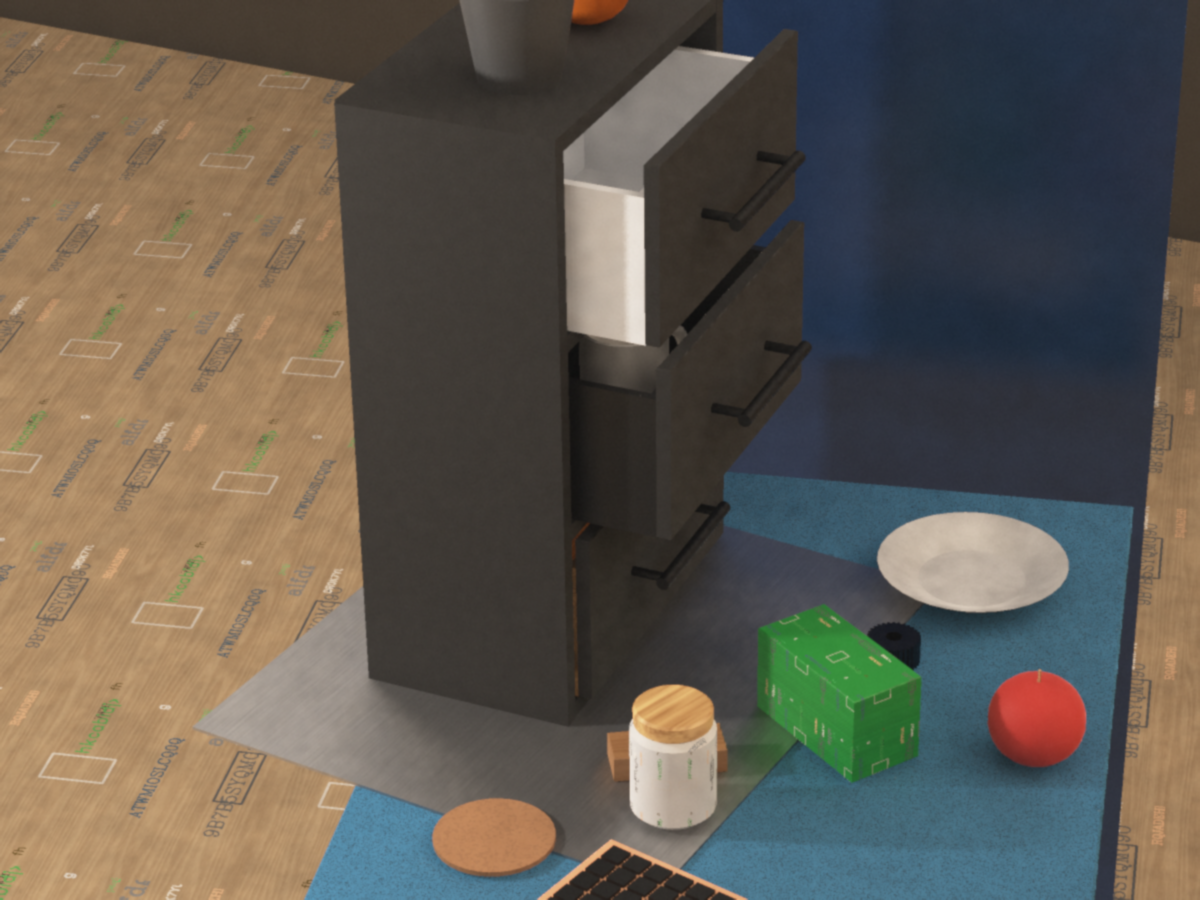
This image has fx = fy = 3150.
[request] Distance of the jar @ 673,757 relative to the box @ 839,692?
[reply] 15 cm.
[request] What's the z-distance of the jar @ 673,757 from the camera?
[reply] 233 cm.
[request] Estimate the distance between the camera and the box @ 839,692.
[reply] 239 cm.
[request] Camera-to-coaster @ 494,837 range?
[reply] 235 cm.
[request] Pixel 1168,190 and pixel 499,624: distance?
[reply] 75 cm.
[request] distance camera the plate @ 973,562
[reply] 269 cm.
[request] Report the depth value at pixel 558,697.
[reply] 248 cm.
